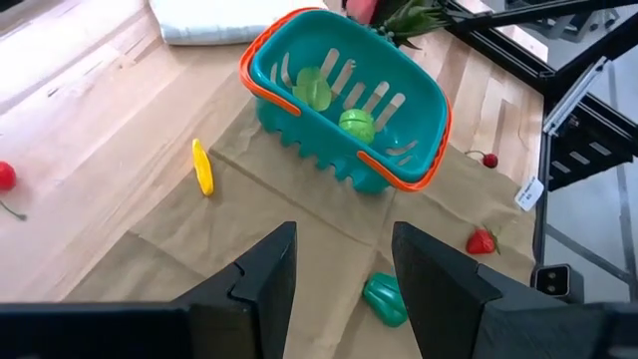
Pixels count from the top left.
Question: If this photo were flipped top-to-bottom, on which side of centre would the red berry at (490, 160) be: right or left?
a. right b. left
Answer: a.

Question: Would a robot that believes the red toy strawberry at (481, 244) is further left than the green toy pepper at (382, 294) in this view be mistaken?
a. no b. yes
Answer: b.

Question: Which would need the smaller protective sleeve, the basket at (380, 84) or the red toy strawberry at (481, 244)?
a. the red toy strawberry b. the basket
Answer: a.

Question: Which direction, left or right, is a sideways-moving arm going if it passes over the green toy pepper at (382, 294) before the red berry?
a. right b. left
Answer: a.

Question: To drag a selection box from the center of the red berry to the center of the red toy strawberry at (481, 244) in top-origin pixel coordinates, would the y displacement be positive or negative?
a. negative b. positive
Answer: b.

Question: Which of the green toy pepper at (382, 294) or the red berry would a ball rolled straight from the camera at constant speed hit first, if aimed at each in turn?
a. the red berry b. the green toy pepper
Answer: b.

